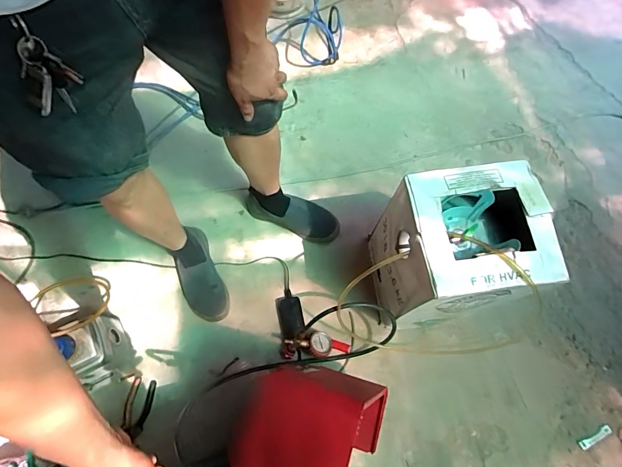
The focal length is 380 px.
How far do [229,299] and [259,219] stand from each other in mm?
251

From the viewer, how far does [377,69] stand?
1.308 m

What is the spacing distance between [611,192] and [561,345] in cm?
51.0

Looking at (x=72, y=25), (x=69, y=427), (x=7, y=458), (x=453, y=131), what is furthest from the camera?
(x=453, y=131)

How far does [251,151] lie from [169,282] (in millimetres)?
500

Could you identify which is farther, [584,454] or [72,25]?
[584,454]

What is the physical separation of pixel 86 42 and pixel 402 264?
620mm

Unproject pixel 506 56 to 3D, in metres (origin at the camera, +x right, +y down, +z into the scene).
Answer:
(0.684, -0.620, 1.345)

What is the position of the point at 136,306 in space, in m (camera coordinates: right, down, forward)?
(-0.484, 0.203, 1.066)

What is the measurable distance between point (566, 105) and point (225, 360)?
4.397 ft

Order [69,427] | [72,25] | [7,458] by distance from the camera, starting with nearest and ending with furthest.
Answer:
[69,427]
[72,25]
[7,458]

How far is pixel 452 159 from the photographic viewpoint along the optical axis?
117.7 centimetres

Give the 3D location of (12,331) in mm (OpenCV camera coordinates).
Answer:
(-228, 75, 293)

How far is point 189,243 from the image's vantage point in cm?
99.5

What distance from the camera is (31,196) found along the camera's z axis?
1.202 m

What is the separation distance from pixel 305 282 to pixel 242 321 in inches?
7.96

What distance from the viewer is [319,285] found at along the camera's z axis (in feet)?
3.490

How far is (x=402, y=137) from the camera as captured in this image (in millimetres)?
1226

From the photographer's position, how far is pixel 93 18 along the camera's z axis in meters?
0.436

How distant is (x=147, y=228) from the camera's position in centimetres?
80.1

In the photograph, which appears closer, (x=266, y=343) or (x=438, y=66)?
(x=266, y=343)

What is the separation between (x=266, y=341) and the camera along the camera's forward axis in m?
1.019

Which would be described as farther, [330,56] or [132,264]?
[330,56]
